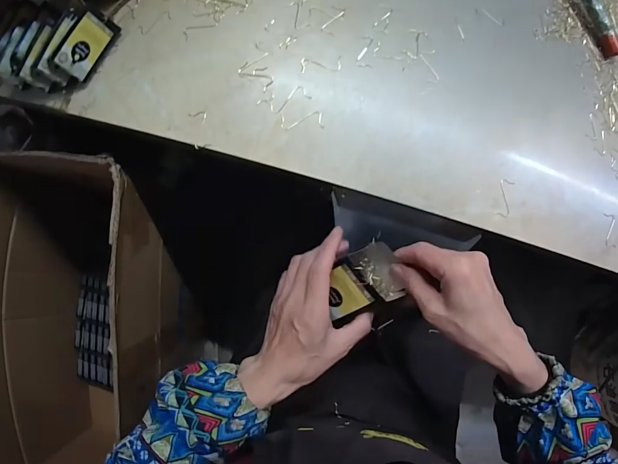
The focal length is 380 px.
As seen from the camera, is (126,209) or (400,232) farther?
(126,209)

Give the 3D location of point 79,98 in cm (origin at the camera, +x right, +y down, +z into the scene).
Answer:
(-26.4, -14.4, 35.1)

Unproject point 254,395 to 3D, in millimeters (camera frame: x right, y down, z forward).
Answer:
(-54, 146, 320)

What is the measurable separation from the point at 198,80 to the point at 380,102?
0.601 feet

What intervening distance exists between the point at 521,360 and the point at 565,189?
0.197 meters

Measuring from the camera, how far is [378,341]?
538 mm

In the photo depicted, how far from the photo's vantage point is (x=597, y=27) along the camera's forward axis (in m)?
0.327

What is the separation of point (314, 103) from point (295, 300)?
0.182 m

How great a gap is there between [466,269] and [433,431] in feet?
0.954

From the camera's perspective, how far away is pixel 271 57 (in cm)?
35.1

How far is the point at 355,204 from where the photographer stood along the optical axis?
1.197 ft

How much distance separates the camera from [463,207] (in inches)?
13.19

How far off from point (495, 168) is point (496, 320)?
0.156 m

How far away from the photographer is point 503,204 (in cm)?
33.3

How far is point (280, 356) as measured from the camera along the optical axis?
0.327 meters

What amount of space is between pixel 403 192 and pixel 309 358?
0.565 ft

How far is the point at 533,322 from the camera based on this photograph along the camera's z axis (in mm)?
1128

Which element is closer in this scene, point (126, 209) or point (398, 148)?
point (398, 148)

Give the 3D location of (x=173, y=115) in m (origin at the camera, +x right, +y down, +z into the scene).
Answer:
(-0.138, -0.113, 0.348)

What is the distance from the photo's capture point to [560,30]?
0.348 meters
